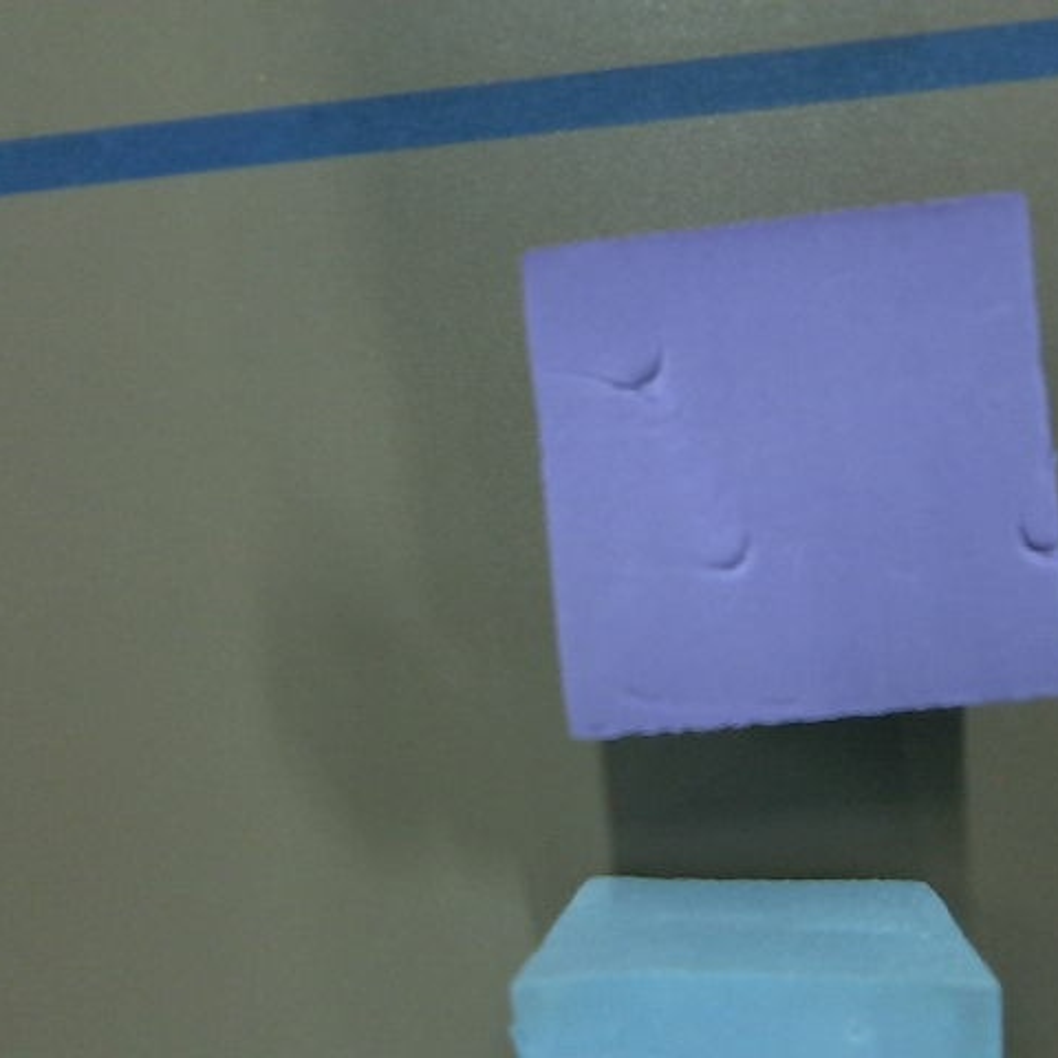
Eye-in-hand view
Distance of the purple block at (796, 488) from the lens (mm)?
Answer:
Around 120 millimeters.
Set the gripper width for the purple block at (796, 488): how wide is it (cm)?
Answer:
Around 6.0 centimeters.
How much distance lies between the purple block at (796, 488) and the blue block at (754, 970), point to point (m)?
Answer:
Around 0.062 meters.
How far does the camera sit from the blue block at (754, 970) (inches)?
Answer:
Around 5.1 inches.
